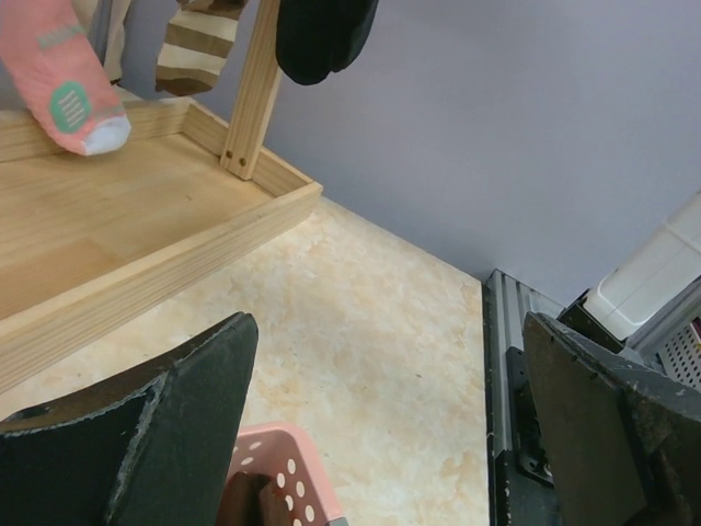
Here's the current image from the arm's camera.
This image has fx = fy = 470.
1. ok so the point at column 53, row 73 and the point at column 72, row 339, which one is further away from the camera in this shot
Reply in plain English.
The point at column 53, row 73 is deeper.
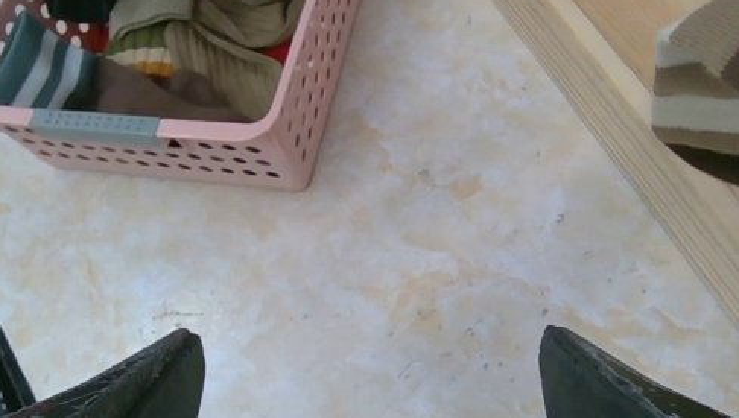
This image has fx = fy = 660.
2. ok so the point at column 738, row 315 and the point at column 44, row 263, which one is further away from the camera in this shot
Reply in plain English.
The point at column 44, row 263 is deeper.
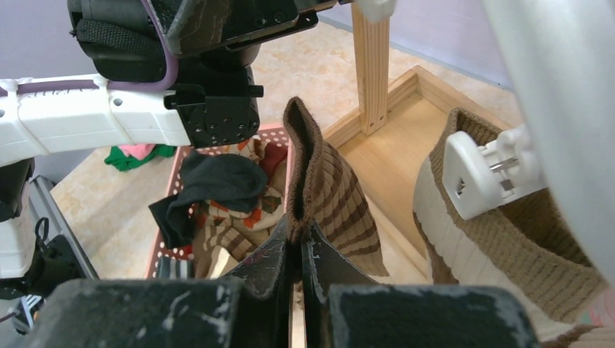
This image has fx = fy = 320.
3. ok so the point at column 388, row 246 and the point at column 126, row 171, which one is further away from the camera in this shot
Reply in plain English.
The point at column 126, row 171 is deeper.
